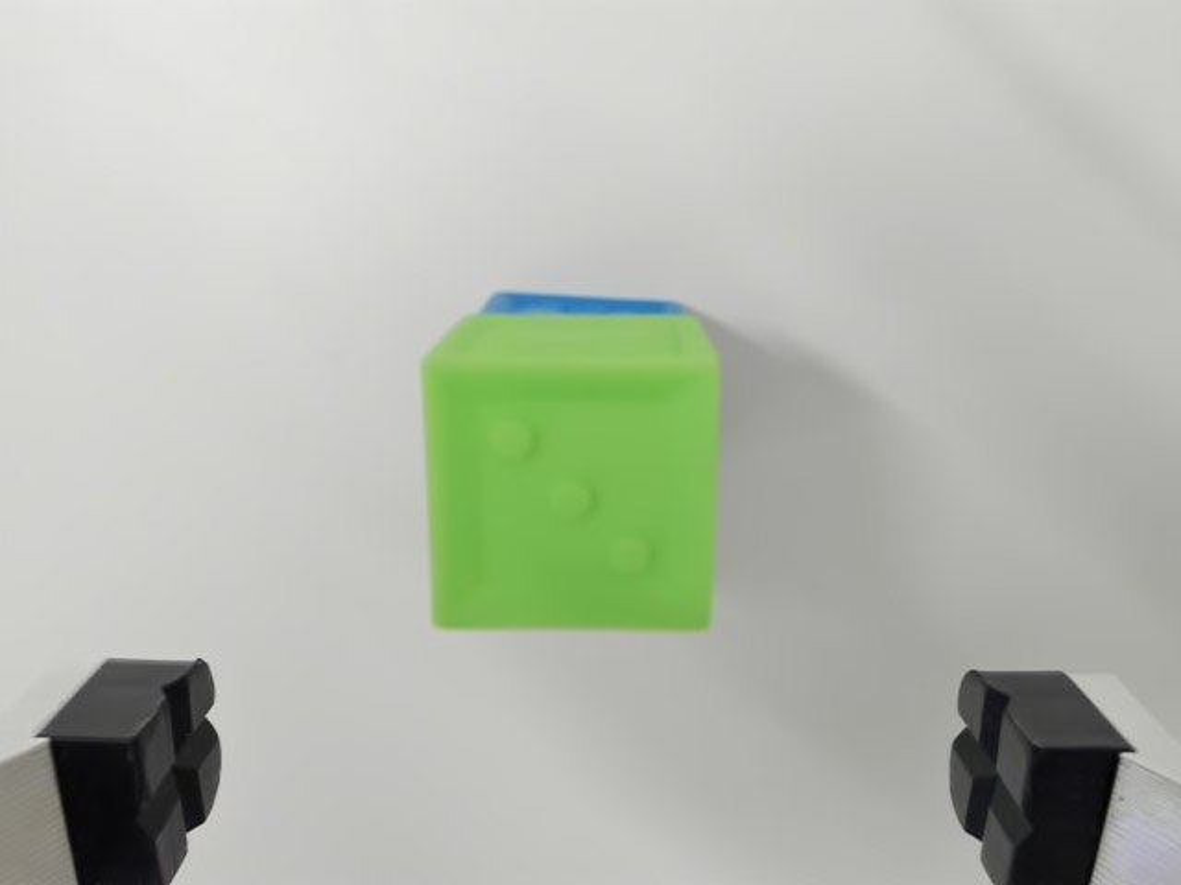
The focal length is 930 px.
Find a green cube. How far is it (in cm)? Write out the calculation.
Location: (567, 476)
Endpoints: (428, 467), (717, 470)
Size in pixels = √((717 - 428)² + (470 - 467)²) = 289 px
Physical size ≈ 5.3 cm
Depth = focal length × physical size / size in pixels = 930 × 5.3 / 289 = 17.1 cm
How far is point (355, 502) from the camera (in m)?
0.28
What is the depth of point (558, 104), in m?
0.25
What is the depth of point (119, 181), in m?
0.26
